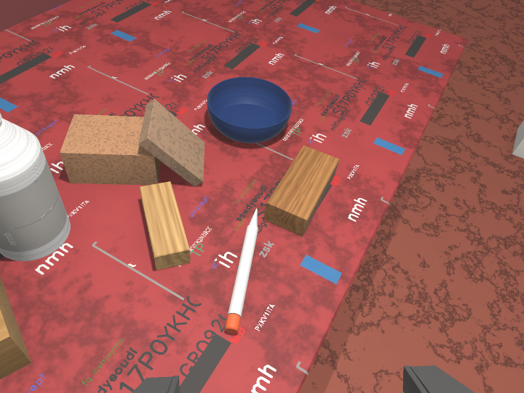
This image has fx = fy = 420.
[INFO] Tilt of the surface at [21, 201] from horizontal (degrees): 90°
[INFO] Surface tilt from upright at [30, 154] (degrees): 34°
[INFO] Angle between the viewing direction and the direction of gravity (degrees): 42°
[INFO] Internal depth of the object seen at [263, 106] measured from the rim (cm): 3.2 centimeters
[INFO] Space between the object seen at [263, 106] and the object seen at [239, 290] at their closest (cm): 9.4 centimeters
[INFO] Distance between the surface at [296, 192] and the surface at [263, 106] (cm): 17.3 centimeters
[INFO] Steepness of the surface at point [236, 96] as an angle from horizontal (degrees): 59°
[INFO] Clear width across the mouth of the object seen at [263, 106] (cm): 9.9 centimeters
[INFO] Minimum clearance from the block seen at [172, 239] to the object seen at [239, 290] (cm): 4.4 centimeters
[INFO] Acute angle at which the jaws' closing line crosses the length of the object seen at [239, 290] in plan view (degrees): 79°
